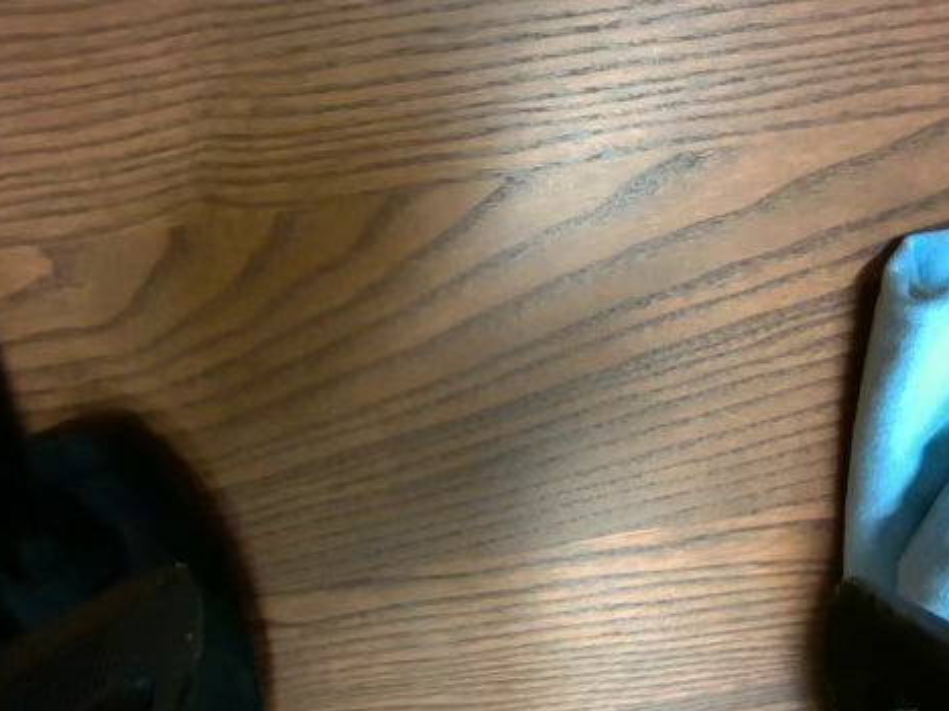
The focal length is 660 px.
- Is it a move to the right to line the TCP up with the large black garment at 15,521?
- no
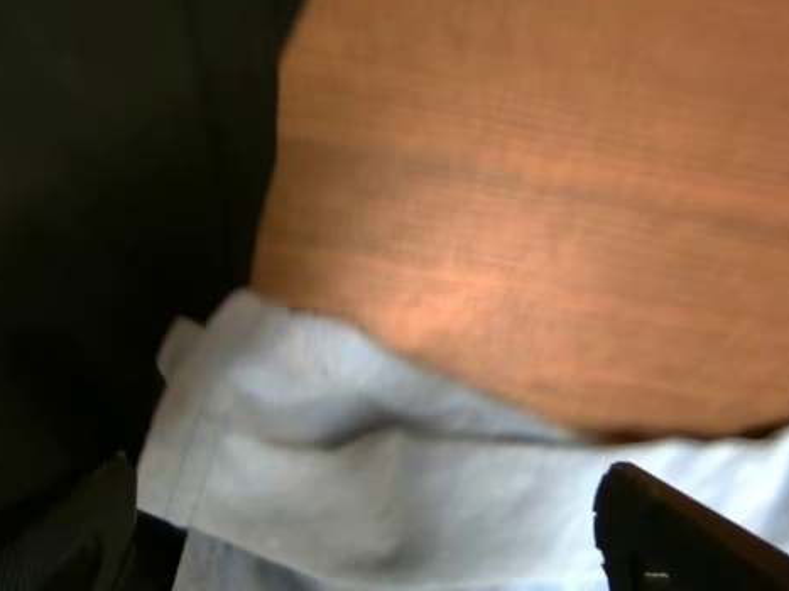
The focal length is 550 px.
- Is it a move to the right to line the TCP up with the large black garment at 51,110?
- no
